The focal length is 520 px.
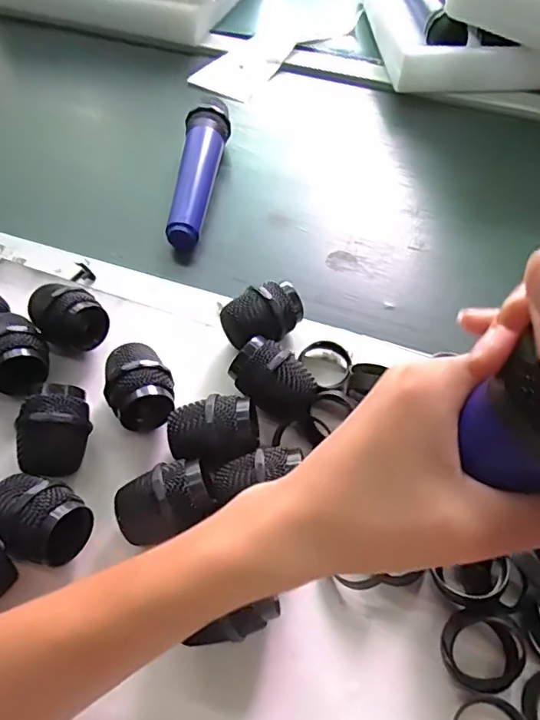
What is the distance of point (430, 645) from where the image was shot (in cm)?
31.6

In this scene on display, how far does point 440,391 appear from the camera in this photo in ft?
0.606

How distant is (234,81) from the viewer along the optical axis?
0.675 m

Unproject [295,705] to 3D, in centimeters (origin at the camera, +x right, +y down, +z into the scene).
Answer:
(1.5, 19.5, 29.5)

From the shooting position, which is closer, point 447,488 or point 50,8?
point 447,488

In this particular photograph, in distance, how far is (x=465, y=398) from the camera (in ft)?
0.609

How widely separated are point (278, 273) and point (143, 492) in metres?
0.281

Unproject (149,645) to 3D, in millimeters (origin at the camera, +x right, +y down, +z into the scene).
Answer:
(-51, 120, 220)

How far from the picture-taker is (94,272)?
47.5cm

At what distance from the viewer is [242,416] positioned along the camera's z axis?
1.146ft

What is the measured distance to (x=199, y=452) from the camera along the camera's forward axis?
1.107 ft

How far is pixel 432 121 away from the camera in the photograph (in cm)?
66.9

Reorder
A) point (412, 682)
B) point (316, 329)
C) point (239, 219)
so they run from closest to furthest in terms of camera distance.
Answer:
point (412, 682) → point (316, 329) → point (239, 219)

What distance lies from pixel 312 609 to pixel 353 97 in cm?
62.0

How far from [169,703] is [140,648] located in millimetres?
108

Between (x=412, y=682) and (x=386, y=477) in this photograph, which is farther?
(x=412, y=682)

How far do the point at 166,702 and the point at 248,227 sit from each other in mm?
423

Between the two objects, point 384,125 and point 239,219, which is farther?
point 384,125

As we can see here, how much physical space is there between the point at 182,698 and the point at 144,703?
0.069 ft

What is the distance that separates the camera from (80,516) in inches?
12.82

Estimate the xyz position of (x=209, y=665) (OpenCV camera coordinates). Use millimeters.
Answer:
(-36, 181, 308)

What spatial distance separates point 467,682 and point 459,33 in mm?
693

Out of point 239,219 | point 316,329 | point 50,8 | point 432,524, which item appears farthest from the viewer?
point 50,8
